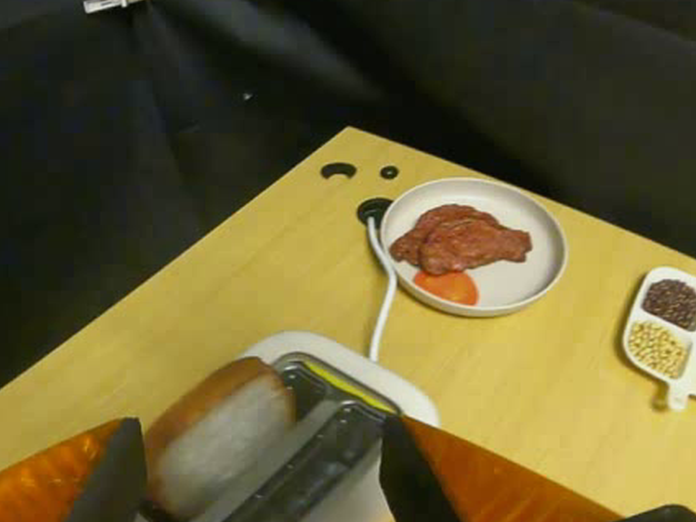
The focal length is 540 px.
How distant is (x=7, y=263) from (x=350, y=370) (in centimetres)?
67.2

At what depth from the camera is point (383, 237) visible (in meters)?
0.57

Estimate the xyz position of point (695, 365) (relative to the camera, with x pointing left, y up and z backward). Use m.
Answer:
(-0.345, -0.123, -0.441)

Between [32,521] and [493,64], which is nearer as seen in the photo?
[32,521]

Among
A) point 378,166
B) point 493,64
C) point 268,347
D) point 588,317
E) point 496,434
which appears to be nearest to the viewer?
point 268,347

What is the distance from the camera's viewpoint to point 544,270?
1.803 feet

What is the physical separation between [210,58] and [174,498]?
78.3 cm

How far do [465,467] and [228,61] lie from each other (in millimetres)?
829

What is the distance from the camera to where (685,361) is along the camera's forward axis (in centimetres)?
44.5

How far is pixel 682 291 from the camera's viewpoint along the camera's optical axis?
514mm

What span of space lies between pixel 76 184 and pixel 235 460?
683 millimetres

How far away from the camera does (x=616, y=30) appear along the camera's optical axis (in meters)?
0.48

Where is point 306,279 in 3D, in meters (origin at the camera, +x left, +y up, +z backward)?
(0.043, -0.023, -0.561)

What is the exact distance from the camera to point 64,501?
0.09 m

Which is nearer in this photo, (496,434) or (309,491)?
(309,491)

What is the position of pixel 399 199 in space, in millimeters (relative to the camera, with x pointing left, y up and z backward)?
(-60, 80, -611)

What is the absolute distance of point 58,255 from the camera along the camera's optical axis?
775 mm

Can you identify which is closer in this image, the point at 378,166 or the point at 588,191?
the point at 588,191

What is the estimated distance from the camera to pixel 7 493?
9.0cm

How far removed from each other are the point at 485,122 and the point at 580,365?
1.240 ft

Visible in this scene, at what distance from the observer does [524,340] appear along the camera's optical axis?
1.634 feet

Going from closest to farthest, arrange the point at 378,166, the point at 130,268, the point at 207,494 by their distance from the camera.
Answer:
1. the point at 207,494
2. the point at 378,166
3. the point at 130,268

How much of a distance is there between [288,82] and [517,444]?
671 millimetres
